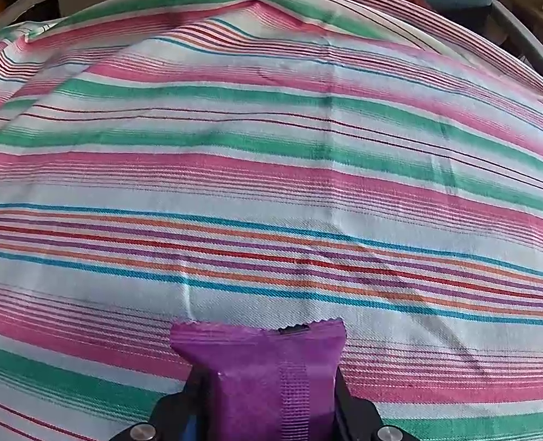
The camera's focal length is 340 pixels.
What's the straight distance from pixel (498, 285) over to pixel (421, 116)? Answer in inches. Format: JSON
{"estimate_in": 4.7}
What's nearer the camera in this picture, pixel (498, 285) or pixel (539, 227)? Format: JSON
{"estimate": "pixel (498, 285)"}
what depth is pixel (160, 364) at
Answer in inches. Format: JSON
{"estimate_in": 4.4}
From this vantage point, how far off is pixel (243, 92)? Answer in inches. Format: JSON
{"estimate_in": 8.0}
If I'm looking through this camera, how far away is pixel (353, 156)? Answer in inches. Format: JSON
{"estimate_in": 7.0}
